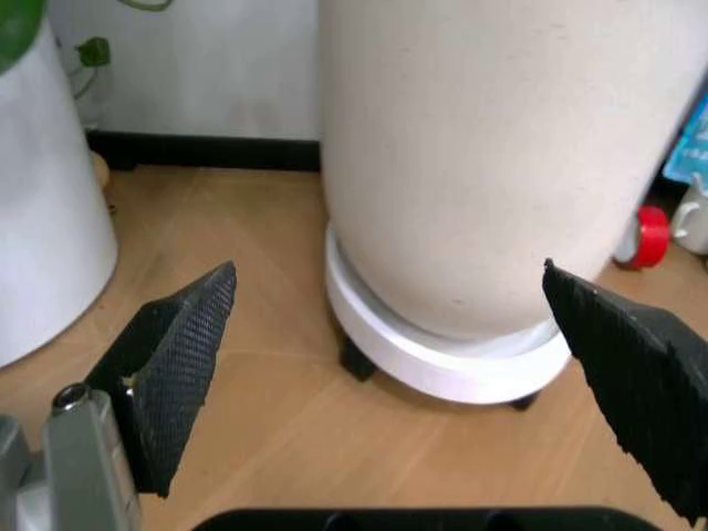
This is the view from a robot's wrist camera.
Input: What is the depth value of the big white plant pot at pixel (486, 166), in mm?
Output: 296 millimetres
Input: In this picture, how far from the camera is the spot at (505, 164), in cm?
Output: 29.2 centimetres
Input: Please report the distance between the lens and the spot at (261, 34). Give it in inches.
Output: 30.0 inches
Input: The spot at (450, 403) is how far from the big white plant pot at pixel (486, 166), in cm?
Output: 29.6 centimetres
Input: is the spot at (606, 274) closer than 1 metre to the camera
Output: yes
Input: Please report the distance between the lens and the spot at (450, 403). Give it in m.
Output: 0.506 metres
